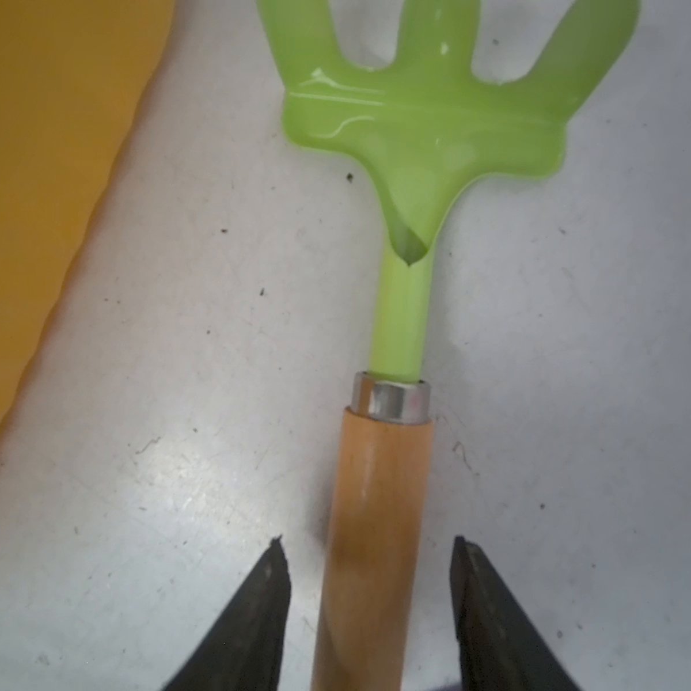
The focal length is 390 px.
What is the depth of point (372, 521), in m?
0.087
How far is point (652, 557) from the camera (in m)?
0.107
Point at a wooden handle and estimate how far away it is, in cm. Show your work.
Pixel: (385, 452)
Opposite edges: (327, 549), (415, 561)
Size in pixels = √((415 - 327)² + (561 - 549)²) = 89 px
Physical size ≈ 2.1 cm
Distance from the camera = focal length × physical size / size in pixels = 390 × 2.1 / 89 = 9.2 cm
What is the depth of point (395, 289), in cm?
9.3
